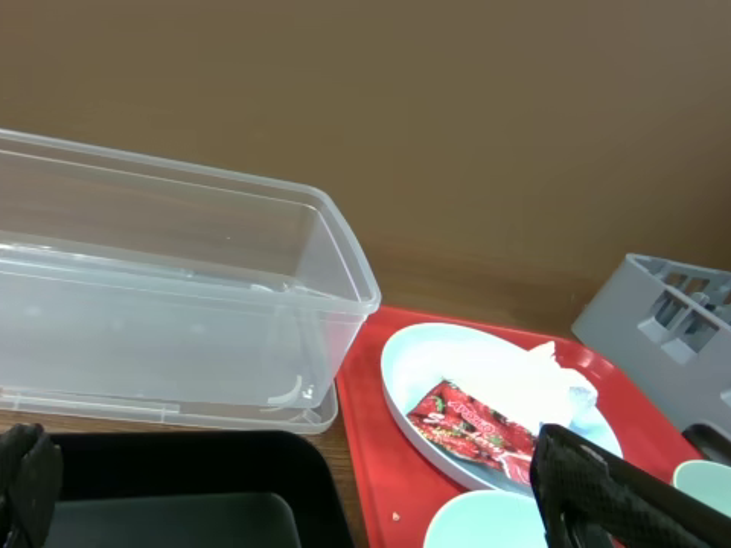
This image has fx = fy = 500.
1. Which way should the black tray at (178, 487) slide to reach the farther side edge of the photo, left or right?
right
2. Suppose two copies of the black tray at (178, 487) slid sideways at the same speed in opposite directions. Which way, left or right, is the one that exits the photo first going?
left
